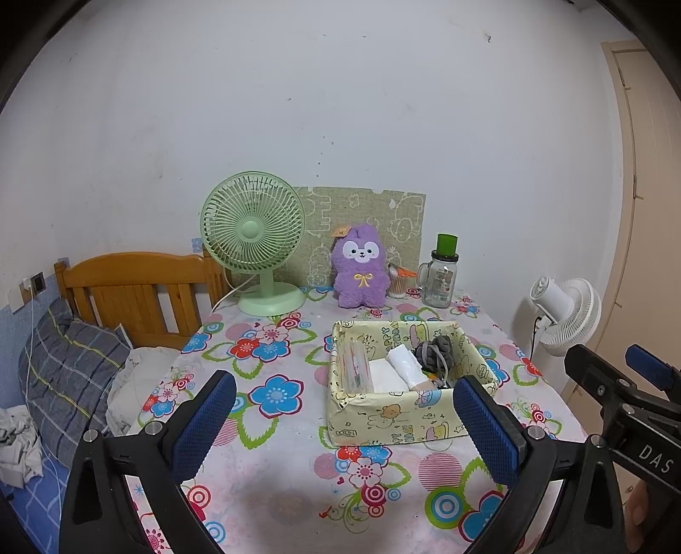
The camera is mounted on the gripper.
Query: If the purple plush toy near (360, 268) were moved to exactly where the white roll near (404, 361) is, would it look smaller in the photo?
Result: no
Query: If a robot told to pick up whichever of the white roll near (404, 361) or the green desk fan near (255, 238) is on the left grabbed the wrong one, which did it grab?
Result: the white roll
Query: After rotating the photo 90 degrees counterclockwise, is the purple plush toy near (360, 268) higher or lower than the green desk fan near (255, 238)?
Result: higher
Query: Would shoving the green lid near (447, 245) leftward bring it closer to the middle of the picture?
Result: yes
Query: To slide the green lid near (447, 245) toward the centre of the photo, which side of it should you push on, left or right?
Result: right
